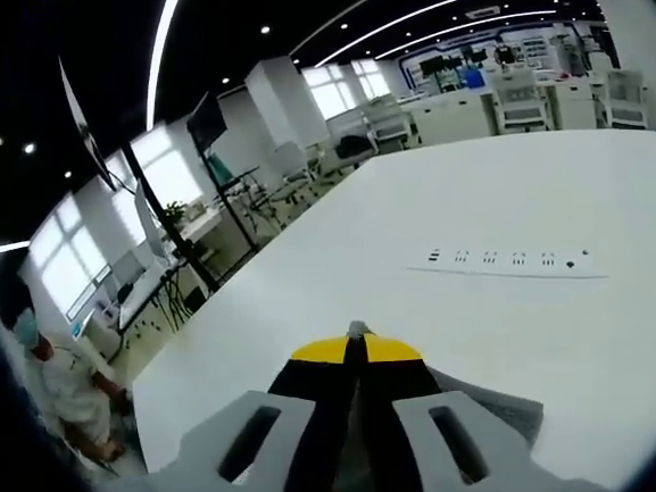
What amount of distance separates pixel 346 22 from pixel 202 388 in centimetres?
526.8

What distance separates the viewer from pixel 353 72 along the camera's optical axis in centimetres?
526.4

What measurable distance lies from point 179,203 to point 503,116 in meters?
3.847

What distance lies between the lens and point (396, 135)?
240.6 cm

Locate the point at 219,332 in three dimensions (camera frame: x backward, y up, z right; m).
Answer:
(-0.432, -0.176, -0.220)

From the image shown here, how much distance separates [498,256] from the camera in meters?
0.267

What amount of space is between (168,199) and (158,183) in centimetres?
38.6

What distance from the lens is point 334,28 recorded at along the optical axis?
3273 millimetres

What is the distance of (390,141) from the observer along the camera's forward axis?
2.465 metres

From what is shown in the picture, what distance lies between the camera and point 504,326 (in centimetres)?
19.2

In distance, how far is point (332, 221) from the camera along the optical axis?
24.45 inches

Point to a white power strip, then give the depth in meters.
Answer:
(507, 261), 0.251 meters

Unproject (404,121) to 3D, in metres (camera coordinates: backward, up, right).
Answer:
(-2.305, 1.374, 0.821)

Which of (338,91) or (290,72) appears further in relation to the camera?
(338,91)

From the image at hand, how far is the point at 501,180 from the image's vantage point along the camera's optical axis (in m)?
0.398

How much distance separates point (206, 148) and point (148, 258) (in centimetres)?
329.8

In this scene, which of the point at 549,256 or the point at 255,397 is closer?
the point at 255,397

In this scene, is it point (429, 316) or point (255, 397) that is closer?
point (255, 397)
